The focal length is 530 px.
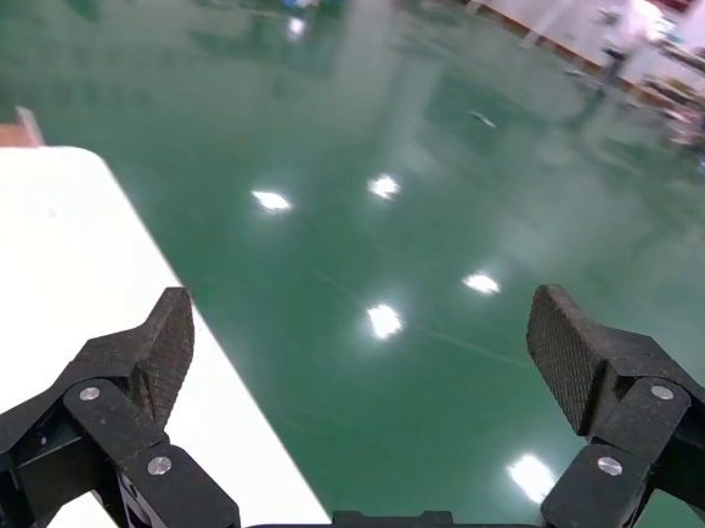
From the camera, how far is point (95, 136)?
223.4cm

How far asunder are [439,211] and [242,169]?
921 mm

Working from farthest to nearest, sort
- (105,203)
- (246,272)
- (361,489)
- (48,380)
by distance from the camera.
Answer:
(246,272) → (361,489) → (105,203) → (48,380)

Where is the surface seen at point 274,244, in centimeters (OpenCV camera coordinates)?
(-29.6, -7.2, 198.2)

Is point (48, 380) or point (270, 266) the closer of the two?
point (48, 380)

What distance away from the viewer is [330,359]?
1.593 meters

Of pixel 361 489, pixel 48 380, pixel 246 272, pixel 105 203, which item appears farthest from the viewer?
pixel 246 272

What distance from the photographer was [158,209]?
1972 mm

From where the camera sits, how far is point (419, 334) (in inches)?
70.35

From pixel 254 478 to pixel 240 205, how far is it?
5.411 feet

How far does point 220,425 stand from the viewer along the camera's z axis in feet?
1.986

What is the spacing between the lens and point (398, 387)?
1.571 metres

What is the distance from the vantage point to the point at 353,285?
1904 mm

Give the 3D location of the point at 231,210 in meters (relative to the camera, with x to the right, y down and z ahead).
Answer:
(-0.479, -0.211, 2.081)

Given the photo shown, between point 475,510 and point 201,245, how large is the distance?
1.226 metres

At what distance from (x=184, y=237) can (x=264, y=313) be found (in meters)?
0.461

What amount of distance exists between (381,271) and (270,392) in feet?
2.430

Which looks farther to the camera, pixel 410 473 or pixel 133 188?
pixel 133 188

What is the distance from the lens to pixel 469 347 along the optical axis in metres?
1.800

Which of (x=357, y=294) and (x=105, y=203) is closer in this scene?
(x=105, y=203)

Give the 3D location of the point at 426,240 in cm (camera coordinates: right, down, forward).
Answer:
(30.8, -9.7, 226.7)

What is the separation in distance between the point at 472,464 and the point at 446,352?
0.429m

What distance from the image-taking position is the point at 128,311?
0.698m
